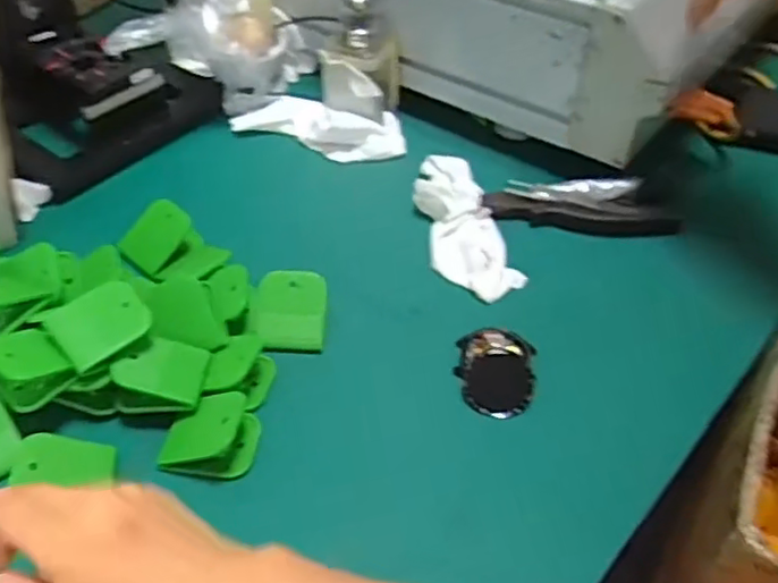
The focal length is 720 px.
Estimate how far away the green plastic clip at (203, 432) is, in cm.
44.3
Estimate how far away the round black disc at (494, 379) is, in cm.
47.5
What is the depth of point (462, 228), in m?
0.561
